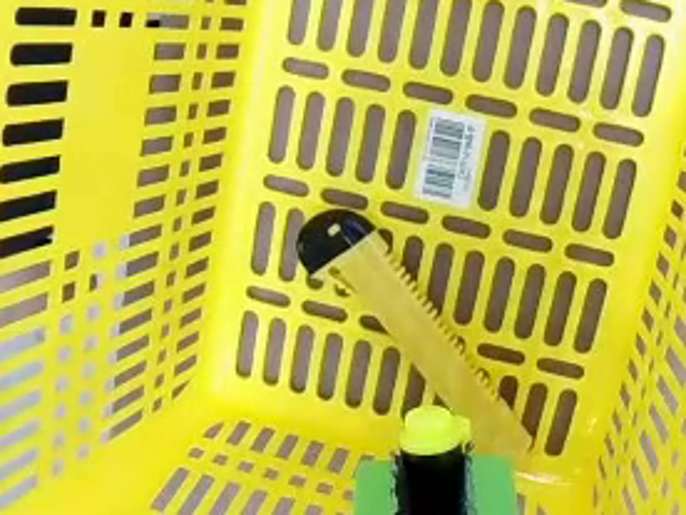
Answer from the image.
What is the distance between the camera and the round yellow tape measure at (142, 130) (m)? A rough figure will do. no round yellow tape measure in this image
Given 0.2 metres, is the long yellow utility knife at (416, 349) nearer the camera than that? no
depth from camera for the spot at pixel (272, 511)
Answer in m. A rough figure will do. 0.37
